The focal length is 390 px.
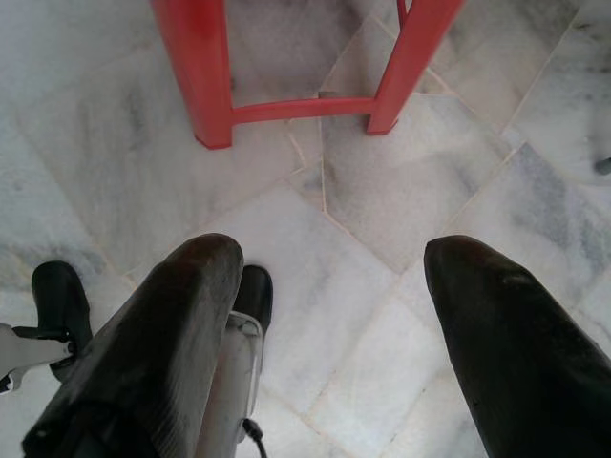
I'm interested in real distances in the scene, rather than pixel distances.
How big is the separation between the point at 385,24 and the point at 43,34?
0.58 m

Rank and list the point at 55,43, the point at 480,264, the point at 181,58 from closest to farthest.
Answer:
1. the point at 480,264
2. the point at 181,58
3. the point at 55,43

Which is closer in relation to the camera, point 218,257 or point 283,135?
point 218,257

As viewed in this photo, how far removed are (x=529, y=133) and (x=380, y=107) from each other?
0.33 metres

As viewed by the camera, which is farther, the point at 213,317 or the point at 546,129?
the point at 546,129

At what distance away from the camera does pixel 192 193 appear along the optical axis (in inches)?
25.06

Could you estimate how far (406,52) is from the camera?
41.0 cm

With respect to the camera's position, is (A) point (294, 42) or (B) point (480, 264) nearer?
(B) point (480, 264)

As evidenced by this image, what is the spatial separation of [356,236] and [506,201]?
0.924ft

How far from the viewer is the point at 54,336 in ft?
1.77

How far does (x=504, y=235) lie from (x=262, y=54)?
532 millimetres

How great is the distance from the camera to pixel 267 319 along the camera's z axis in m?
0.62

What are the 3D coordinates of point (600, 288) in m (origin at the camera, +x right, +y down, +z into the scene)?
(0.540, 0.115, 0.693)

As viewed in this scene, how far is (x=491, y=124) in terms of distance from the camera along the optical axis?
2.244 ft

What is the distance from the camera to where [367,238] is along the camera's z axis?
65.9 centimetres

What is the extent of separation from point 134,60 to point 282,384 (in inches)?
23.52

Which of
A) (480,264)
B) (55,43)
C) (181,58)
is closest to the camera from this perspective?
(480,264)

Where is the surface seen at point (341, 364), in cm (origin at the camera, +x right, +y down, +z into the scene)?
(6.3, 23.9, 65.2)

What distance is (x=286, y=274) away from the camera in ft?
2.12

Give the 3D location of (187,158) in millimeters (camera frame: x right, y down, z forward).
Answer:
(-196, -111, 637)

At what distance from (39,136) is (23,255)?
0.640 ft

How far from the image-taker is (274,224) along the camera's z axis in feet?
2.12

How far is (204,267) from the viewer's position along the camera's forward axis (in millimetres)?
78
